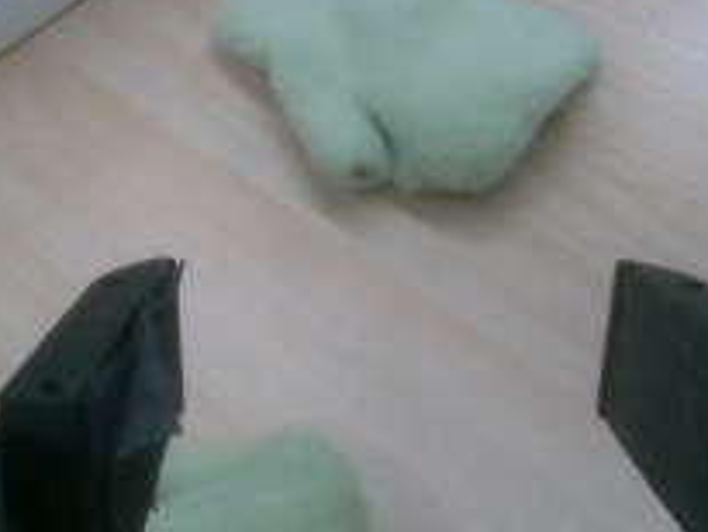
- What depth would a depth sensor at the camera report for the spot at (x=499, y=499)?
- 16.4 centimeters.
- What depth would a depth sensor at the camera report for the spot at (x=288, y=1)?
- 23.5 centimeters.
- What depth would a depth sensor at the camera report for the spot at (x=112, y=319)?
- 8.0 centimeters.
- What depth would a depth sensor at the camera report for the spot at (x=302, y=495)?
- 15.9 centimeters.
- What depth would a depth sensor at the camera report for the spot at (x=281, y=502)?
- 15.8 centimeters.
